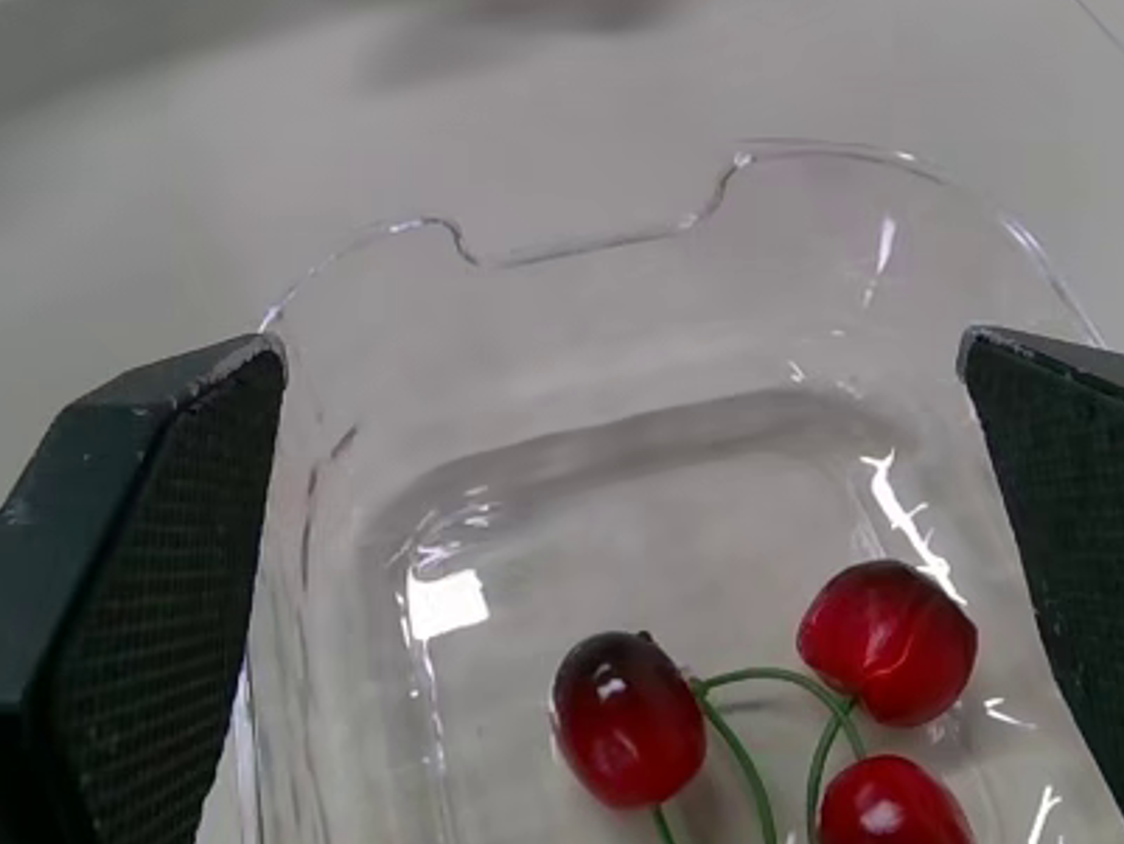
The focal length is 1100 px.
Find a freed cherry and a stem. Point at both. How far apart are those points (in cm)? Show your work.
Freed cherry: pixel (629, 719), depth ≈ 20.0 cm
Stem: pixel (665, 836), depth ≈ 21.0 cm
Difference in the image plane ≈ 2.8 cm
Depth difference = 21.0 - 20.0 = 1.0 cm
Total distance = √(difference in the image plane² + depth difference²) = √(2.8² + 1.0²) = 3.0 cm
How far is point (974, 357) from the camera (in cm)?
10.1
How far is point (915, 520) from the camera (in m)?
0.247
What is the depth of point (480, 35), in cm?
34.6
